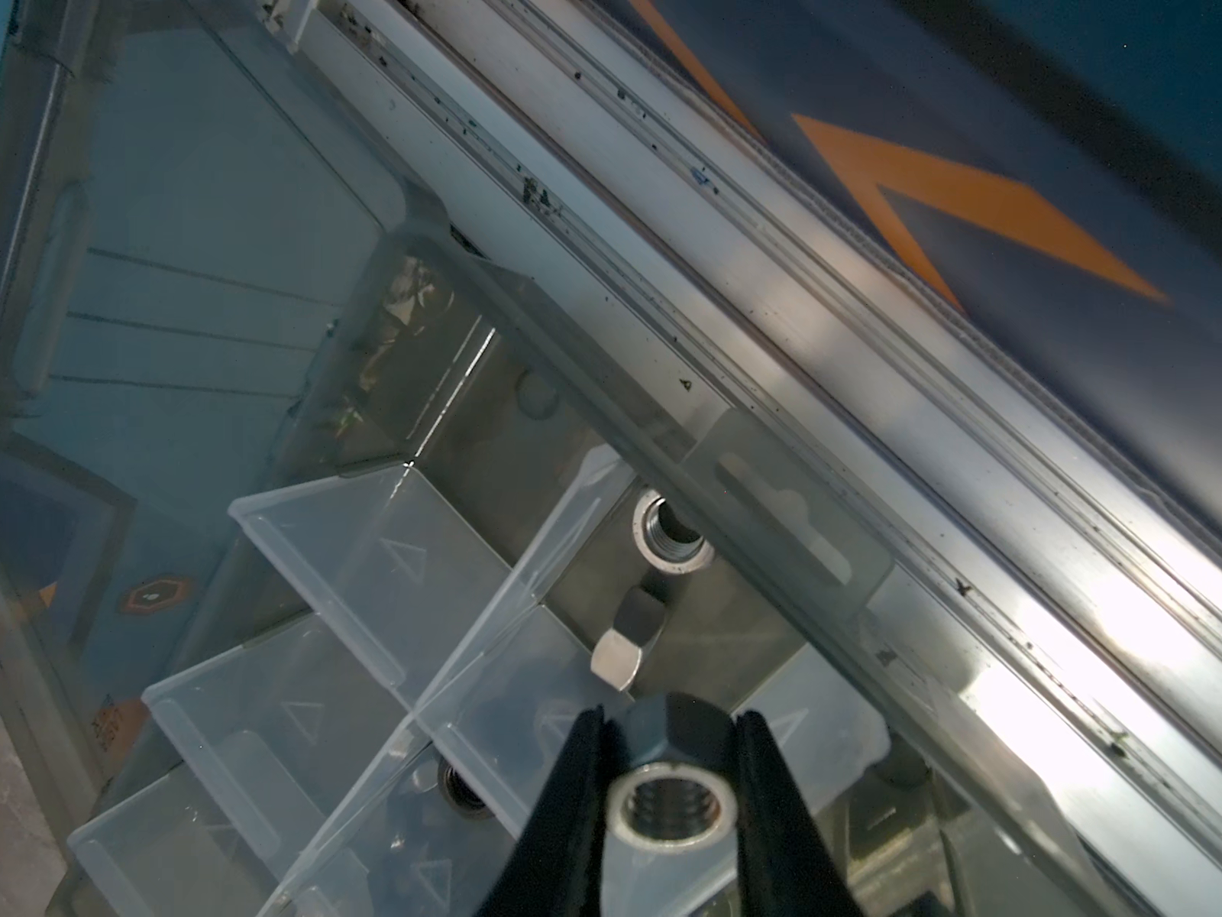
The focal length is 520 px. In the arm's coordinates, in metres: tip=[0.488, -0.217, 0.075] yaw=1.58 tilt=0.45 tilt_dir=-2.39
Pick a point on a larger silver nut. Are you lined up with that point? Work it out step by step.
Larger silver nut: pixel (669, 797)
Where the gripper would land: (665, 739)
Error right in the picture: about 0.003 m
Error up in the picture: about -0.006 m
Picture right, in the arm's axes = (cos(yaw), sin(yaw)) = (cos(1.58), sin(1.58)) = (-0.009, 1.000)
Picture up, in the arm's axes = (-sin(yaw), cos(yaw)) = (-1.000, -0.009)
Move = error right * picture right + error up * picture up = 0.003 * (-0.009, 1.000) + (-0.006) * (-1.000, -0.009) = (0.006, 0.003) m
Goal = tip + move = (0.488, -0.217) + (0.006, 0.003) = (0.494, -0.214) m
Distance to move = sqrt(0.006^2 + 0.003^2) = 0.007 m
Lined up (within 0.02 m)? 0.007 < 0.02, so yes
